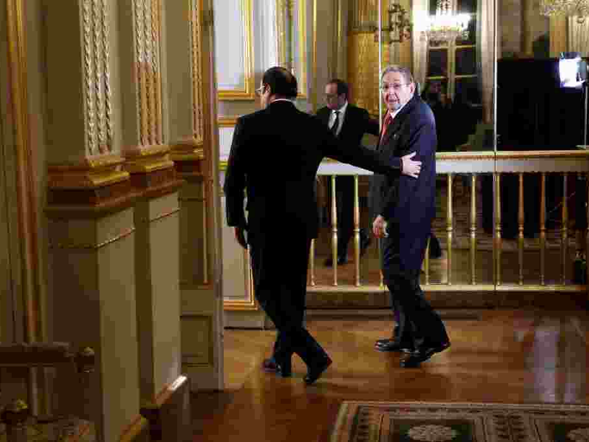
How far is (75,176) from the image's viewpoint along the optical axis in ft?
9.58

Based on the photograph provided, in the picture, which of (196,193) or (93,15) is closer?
(93,15)

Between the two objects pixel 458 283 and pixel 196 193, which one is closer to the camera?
pixel 196 193

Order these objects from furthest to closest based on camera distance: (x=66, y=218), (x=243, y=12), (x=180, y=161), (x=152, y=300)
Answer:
(x=243, y=12)
(x=180, y=161)
(x=152, y=300)
(x=66, y=218)

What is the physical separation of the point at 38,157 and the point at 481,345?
10.2 ft

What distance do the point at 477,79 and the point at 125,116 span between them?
336 cm

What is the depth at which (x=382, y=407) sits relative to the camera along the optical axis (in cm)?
423

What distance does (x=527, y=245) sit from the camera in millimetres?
7227

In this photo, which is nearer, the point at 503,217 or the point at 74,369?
the point at 74,369

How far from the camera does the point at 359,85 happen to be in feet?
21.9

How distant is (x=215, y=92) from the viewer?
4540 millimetres

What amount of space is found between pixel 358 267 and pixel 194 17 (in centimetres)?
250

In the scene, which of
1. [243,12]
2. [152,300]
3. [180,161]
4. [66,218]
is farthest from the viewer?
[243,12]

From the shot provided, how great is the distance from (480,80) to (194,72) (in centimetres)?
255

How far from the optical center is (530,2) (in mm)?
7059

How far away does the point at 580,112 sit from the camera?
6.38m

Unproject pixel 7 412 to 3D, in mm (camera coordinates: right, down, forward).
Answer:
(-658, 439, 2203)

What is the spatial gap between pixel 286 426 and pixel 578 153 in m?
3.03

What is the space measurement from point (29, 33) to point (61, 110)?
244 mm

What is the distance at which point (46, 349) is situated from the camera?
8.70 ft

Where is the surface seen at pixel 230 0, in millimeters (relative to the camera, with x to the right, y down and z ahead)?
(-375, -1287, 5637)

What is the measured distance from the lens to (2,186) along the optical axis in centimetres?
285

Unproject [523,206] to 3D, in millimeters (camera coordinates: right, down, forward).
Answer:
(1491, -93, 6291)
